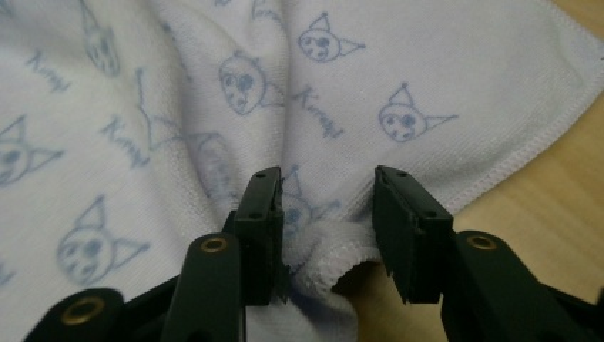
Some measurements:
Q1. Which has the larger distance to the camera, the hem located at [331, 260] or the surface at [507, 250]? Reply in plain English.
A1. the hem located at [331, 260]

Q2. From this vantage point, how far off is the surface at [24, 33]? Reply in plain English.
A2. Depth: 16.0cm.

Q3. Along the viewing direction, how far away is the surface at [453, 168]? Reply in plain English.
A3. Close to 11.8cm.

